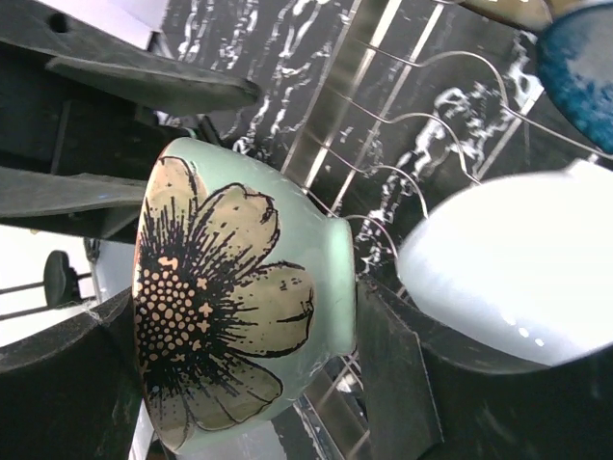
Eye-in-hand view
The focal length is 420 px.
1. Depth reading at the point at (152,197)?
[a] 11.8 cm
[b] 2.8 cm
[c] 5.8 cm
[a]
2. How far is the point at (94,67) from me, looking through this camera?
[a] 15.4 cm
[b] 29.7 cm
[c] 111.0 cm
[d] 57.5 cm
[a]
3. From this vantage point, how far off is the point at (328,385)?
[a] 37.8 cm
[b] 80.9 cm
[a]
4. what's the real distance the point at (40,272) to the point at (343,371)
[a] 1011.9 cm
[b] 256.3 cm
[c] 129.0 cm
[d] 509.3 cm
[b]
